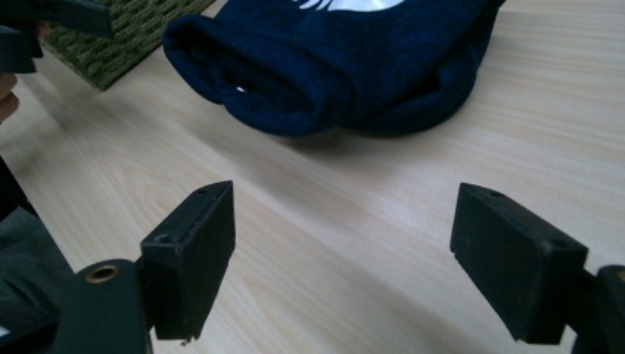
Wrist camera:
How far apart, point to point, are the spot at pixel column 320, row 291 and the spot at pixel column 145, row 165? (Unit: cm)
17.8 centimeters
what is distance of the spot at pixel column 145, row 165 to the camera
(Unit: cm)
25.1 centimeters
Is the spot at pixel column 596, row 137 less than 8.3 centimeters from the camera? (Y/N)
N
